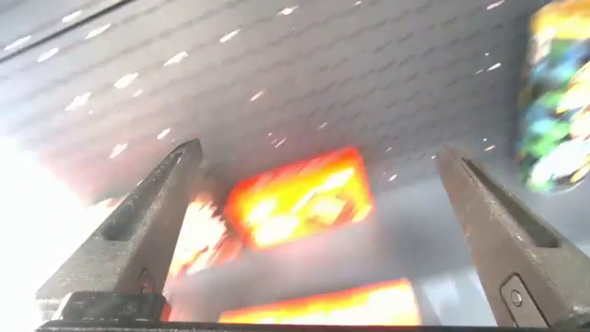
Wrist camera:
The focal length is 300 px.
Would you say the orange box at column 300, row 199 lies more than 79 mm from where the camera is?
yep
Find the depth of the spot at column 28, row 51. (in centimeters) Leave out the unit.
14.3
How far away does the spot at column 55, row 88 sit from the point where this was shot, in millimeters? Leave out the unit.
153
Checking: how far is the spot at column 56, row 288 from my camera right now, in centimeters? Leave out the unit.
6.2
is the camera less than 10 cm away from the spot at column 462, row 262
nope
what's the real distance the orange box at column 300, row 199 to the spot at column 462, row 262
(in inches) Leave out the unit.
5.8
